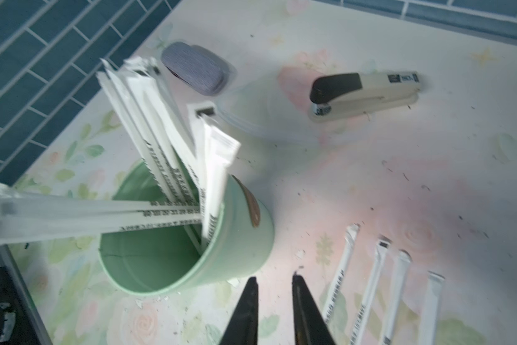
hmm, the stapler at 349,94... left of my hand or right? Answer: Right.
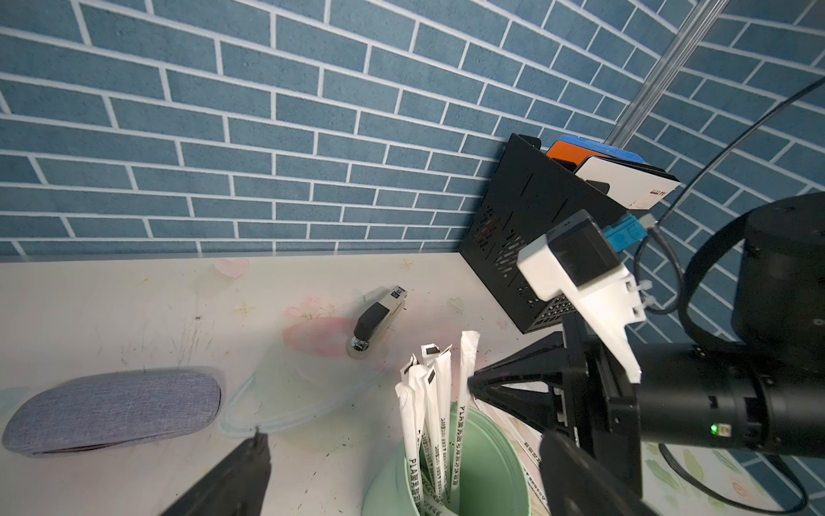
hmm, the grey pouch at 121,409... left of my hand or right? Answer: Left.
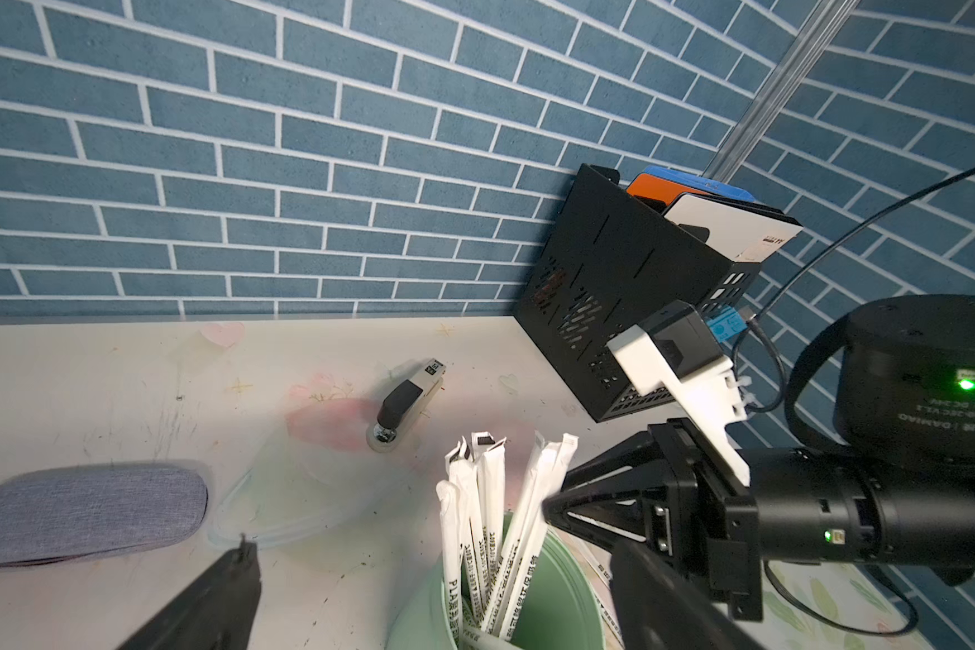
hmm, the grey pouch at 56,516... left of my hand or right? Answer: Left.
